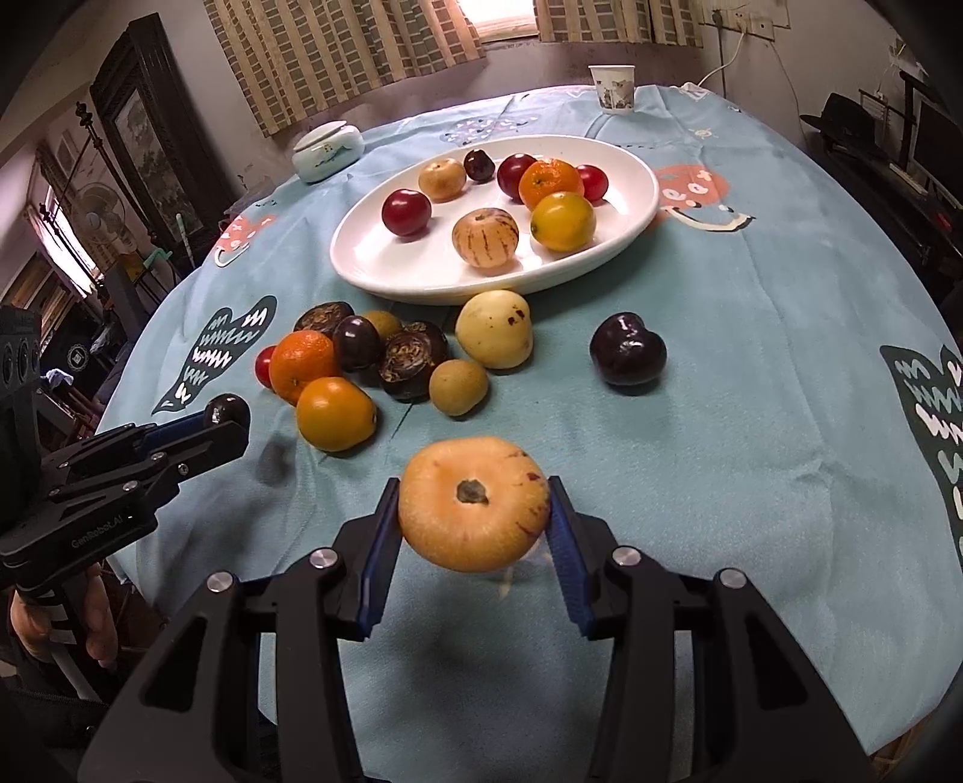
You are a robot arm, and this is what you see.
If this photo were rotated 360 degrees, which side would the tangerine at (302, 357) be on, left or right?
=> Left.
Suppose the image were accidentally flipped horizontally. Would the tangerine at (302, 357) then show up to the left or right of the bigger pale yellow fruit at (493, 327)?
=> Right.
